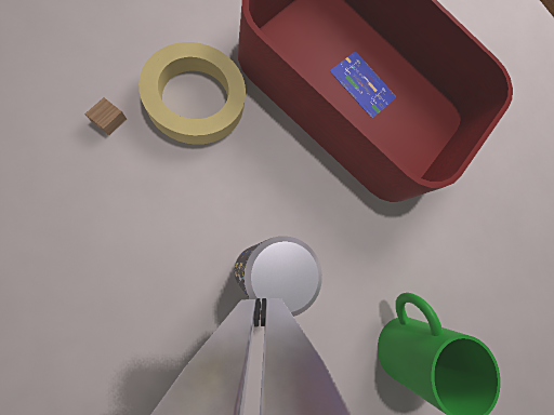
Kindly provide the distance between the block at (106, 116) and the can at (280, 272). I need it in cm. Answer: 25.3 centimetres
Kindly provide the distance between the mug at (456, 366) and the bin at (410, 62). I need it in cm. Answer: 39.6 centimetres
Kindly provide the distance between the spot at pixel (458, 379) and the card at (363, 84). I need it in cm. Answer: 36.3 centimetres
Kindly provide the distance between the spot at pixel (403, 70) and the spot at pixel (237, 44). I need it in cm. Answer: 23.5 centimetres
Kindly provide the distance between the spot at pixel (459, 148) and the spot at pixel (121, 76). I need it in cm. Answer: 41.0 centimetres
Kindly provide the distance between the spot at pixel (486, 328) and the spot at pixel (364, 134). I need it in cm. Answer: 29.6 centimetres
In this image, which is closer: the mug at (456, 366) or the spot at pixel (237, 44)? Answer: the mug at (456, 366)
